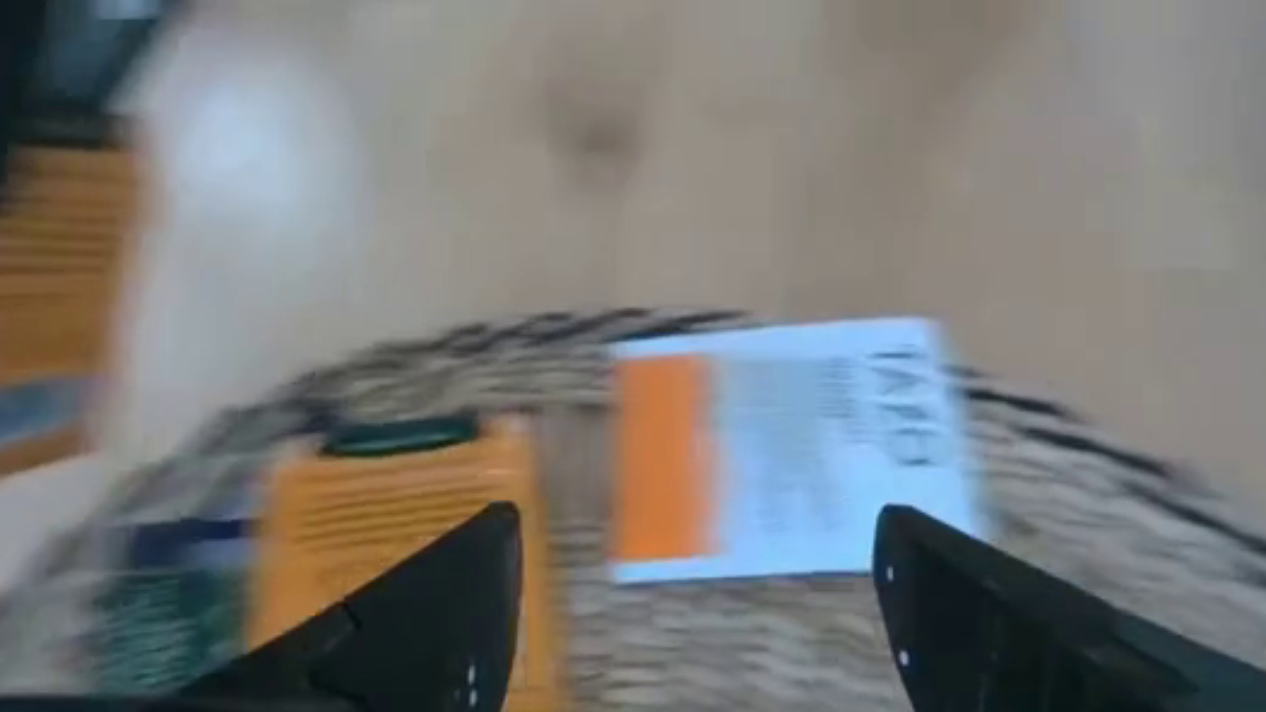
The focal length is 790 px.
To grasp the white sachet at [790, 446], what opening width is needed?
8.3 cm
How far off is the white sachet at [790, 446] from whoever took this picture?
18.7 cm
